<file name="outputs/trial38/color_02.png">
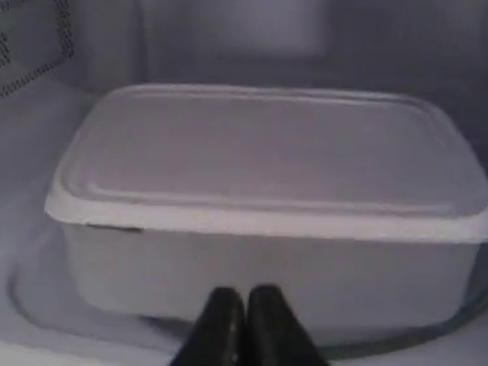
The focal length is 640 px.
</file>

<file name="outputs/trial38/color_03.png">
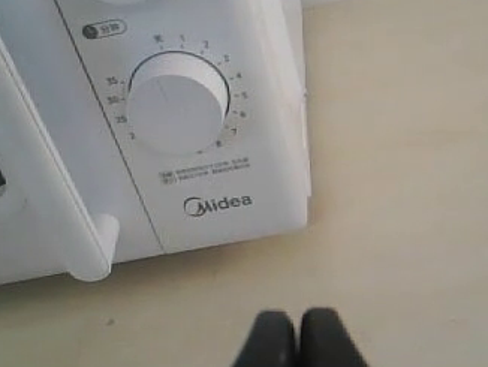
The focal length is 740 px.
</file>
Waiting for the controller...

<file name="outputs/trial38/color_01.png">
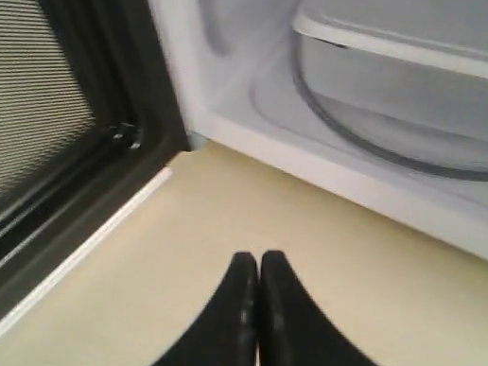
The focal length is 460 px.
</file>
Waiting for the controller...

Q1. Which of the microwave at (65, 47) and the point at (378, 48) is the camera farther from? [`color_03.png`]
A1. point at (378, 48)

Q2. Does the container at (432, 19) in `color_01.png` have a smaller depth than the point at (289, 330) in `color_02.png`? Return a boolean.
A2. false

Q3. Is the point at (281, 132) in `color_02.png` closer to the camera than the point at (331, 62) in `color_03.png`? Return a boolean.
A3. true

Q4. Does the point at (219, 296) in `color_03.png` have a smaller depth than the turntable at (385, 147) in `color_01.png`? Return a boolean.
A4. false

